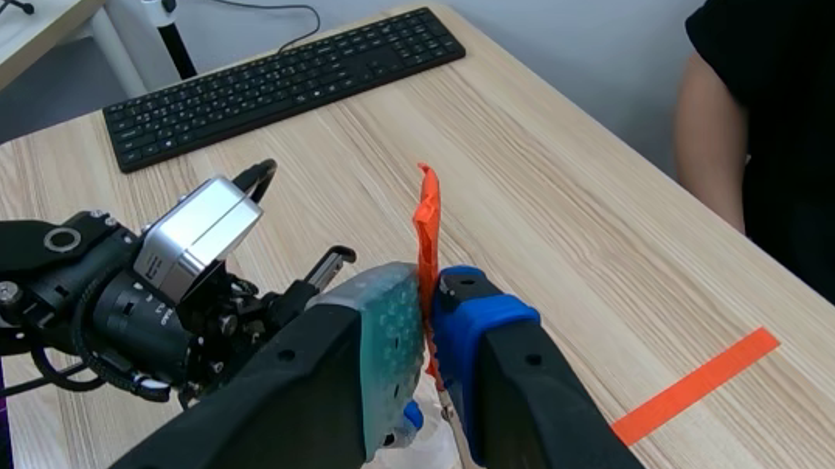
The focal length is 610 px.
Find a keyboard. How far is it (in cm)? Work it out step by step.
Pixel: (165, 123)
Opposite edges: (112, 142), (448, 30)
Apparent span = √((448 − 112)² + (142 − 30)²) = 354 px
Actual span ≈ 41.6 cm
Distance = focal length × actual span / apparent span = 610 × 41.6 / 354 = 71.7 cm
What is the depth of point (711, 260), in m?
0.539
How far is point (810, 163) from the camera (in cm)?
62.0
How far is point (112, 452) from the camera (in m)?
0.447
